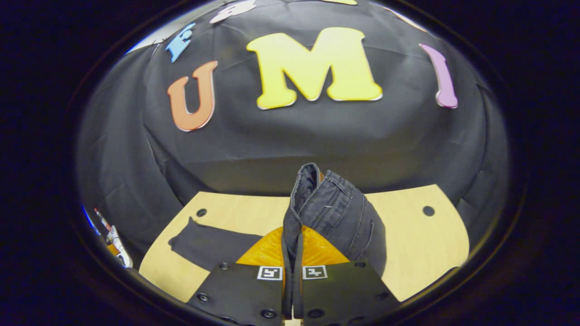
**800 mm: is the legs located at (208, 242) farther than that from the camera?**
no

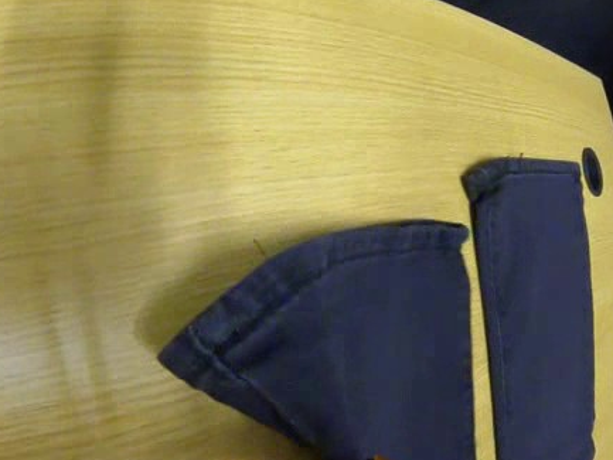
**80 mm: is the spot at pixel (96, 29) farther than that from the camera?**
yes

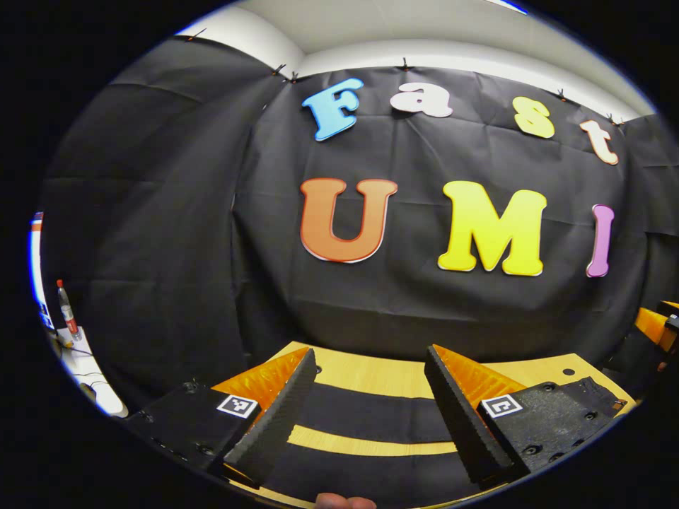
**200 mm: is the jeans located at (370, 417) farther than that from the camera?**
yes

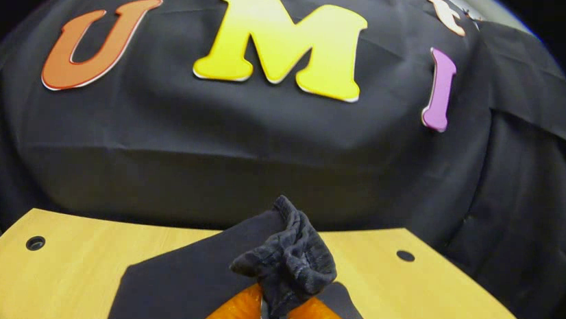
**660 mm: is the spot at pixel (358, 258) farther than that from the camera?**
no

